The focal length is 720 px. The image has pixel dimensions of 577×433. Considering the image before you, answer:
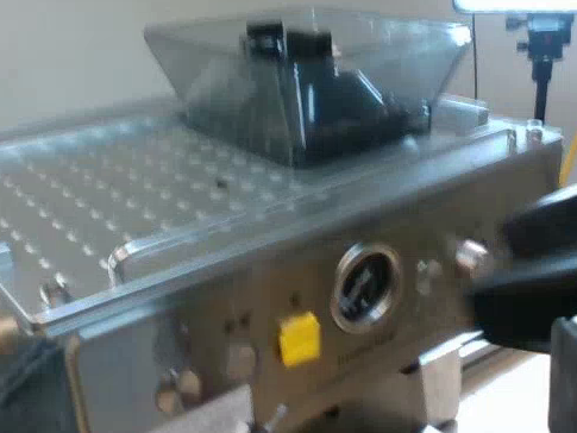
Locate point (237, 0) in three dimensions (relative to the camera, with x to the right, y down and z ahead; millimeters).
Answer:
(-58, -245, 823)

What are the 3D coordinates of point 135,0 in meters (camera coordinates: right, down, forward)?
(-0.159, -0.224, 0.755)

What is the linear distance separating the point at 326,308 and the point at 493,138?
14.7 cm

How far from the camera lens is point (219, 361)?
0.986ft

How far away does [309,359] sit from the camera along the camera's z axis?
1.093ft

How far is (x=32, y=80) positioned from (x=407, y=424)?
0.483 m

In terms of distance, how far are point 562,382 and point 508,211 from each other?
11.41 inches

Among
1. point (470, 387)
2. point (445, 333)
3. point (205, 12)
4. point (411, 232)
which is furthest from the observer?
point (205, 12)

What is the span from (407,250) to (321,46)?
0.423 feet

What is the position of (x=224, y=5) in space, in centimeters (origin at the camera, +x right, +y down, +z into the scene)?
(-7.2, -23.7, 81.5)

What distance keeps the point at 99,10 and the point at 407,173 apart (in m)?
0.491

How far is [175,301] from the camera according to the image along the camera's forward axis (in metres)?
0.278

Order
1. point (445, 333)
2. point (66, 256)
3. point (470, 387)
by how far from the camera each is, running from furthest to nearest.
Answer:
point (470, 387) → point (445, 333) → point (66, 256)

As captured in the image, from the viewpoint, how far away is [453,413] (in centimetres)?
68.0

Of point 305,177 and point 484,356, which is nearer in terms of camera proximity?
point 305,177

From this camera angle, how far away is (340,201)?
13.00 inches

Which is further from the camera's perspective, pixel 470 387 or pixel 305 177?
pixel 470 387

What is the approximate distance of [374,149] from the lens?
0.405 meters

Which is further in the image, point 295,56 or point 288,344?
point 295,56

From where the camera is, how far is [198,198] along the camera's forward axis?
34.8cm

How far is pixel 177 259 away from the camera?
0.282 metres

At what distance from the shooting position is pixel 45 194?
362 mm

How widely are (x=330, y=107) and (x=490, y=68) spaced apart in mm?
781
